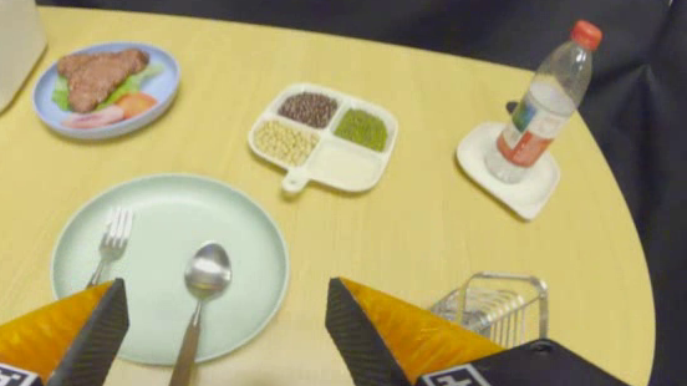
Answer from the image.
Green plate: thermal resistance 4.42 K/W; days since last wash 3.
Q: distance between the spoon seen at (196, 325) and the plate seen at (244, 238)? Tell me briefly.
=> ~104 mm
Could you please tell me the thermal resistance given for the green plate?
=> 4.42 K/W
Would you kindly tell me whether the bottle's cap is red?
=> Yes, it is.
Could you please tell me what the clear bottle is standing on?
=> A small white dish
whats closer to the camera the plate seen at (244, 238) or the spoon seen at (196, 325)
Answer in a sentence.
=> I'd say the spoon.
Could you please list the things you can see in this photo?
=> There is a table with a plate of food, a green plate, a fork, a spoon, a divided dish of beans or grains, a bottle on a white dish, a metal wire rack, and parts of a gripper.
Say how far the surface at (209, 96) is from the surface at (136, 55). Answer in a sentence.
=> I'd say 126 mm.
